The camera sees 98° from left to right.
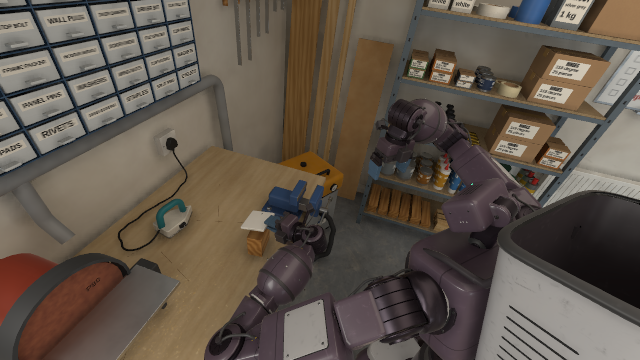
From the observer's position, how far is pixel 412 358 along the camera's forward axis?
928mm

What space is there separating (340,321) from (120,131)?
2.876ft

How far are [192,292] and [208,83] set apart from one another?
2.859 ft

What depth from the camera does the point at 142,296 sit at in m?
0.69

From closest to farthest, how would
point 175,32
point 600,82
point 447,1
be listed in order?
1. point 175,32
2. point 447,1
3. point 600,82

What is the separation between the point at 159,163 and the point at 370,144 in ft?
5.32

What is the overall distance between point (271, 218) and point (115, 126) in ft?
1.85

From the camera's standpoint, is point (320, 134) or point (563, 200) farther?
point (320, 134)

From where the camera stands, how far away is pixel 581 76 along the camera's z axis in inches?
53.75

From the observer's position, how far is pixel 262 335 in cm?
58.0

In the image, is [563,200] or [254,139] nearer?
[563,200]

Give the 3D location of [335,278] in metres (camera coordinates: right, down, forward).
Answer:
(0.106, 0.671, 1.918)

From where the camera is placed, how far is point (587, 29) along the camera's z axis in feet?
4.17

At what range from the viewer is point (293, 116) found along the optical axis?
2.30m

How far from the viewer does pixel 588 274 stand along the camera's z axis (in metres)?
0.58

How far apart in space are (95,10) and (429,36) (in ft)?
5.75

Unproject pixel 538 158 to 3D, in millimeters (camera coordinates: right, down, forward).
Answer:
(1293, -127, 1666)

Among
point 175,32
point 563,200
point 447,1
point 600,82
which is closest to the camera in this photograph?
point 563,200

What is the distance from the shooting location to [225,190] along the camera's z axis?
1240 mm

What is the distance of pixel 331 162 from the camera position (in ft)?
8.48

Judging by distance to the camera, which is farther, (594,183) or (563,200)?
(594,183)

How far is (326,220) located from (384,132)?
2.520ft

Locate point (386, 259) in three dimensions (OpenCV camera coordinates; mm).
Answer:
(493, 590, 2089)
